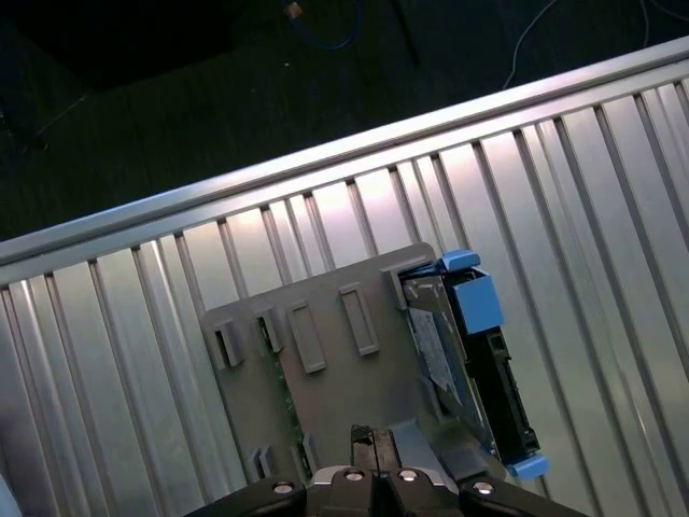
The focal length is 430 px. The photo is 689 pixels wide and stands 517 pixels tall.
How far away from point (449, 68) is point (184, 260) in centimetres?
115.1

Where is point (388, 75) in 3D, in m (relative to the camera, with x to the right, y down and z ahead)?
(0.128, -0.555, 1.252)

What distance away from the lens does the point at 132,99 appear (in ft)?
4.048

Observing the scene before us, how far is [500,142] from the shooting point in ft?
1.261

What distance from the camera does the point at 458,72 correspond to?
126.0cm

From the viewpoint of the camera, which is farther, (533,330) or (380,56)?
(380,56)

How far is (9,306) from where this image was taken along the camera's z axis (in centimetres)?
36.8

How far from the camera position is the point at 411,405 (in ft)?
1.179

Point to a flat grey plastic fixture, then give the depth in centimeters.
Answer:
(318, 409), 35.7 centimeters

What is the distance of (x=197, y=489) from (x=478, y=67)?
130.4 cm

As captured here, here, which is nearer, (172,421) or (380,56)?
(172,421)

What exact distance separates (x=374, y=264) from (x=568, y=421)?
220 mm

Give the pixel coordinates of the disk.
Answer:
(436,349)

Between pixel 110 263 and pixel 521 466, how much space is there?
35.0cm

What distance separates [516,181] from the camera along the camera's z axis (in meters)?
0.382

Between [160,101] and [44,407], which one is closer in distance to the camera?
[44,407]

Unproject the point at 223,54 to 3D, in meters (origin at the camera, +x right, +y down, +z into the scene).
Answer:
(-0.358, -0.618, 1.246)

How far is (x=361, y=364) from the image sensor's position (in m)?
0.360

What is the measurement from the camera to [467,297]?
0.218m
